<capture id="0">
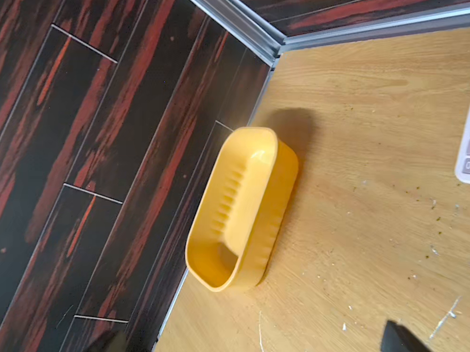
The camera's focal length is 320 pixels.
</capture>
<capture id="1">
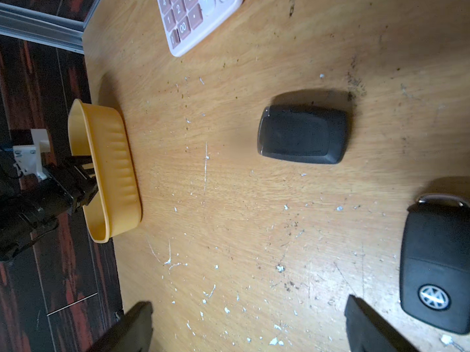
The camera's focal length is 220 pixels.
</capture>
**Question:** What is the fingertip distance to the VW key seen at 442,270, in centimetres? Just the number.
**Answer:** 10.3

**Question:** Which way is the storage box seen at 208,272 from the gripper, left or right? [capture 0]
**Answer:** left

